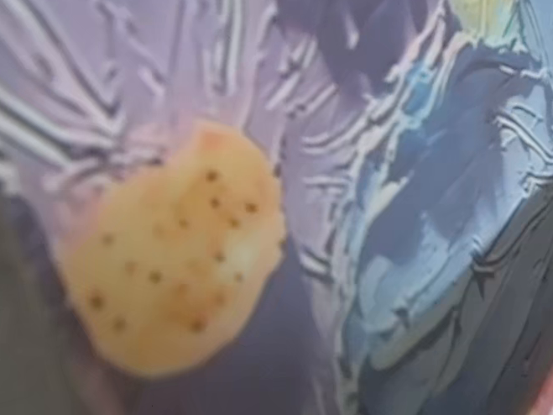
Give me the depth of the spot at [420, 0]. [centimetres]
9.9 centimetres
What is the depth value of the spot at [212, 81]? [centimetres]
7.6 centimetres
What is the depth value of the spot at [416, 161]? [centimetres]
10.2 centimetres
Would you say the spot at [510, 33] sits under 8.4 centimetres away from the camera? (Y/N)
N
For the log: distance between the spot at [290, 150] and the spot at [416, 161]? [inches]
1.1 inches
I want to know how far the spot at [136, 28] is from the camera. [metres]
0.069 metres
